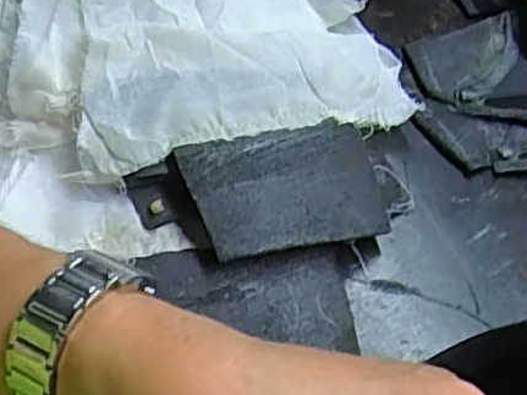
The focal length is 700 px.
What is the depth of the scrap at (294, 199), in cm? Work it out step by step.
Edges: (195, 206), (375, 174)
Physical span ≈ 9.1 cm
Apparent span = sqrt((375 - 195)^2 + (206 - 174)^2) = 183 px
Depth = focal length * physical span / apparent span = 700 * 9.1 / 183 = 34.8 cm
